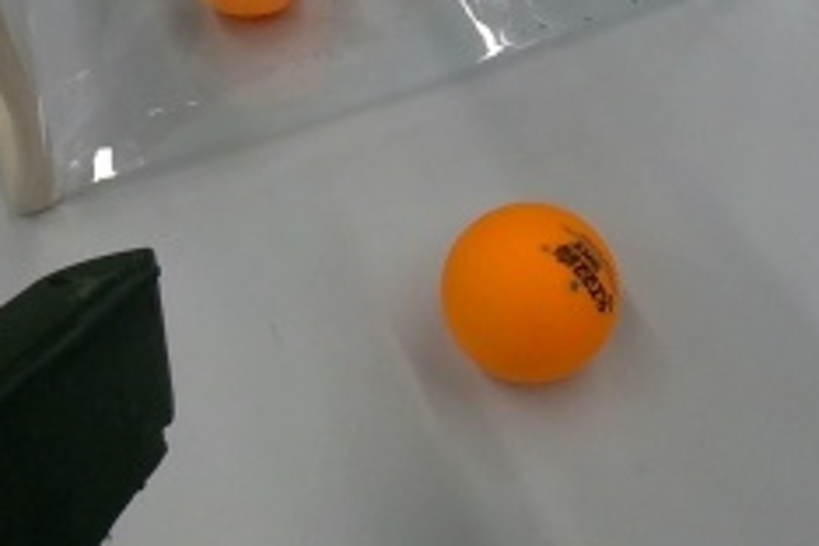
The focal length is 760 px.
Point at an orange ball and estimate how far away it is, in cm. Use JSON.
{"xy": [530, 288], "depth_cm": 15.2}
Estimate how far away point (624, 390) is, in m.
0.18
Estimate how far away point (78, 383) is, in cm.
6.2
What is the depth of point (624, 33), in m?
0.24
